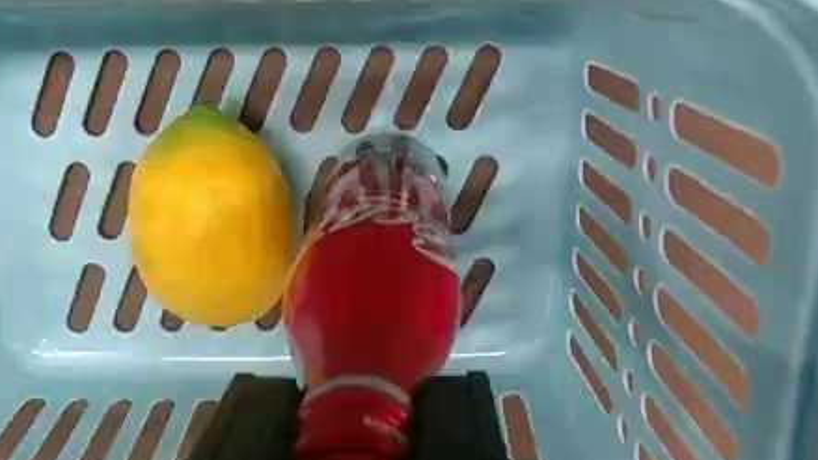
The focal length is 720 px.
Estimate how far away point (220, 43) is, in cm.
29.2
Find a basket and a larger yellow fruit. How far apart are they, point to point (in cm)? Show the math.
Basket: at (692, 86), depth ≈ 18.7 cm
Larger yellow fruit: at (207, 202), depth ≈ 25.7 cm
Gap in the image plane ≈ 14.9 cm
Depth gap = 25.7 - 18.7 = 7.0 cm
Straight-line distance = √(gap in the image plane² + depth gap²) = √(14.9² + 7.0²) = 16.5 cm
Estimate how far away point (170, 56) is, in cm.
29.3
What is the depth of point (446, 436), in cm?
11.9
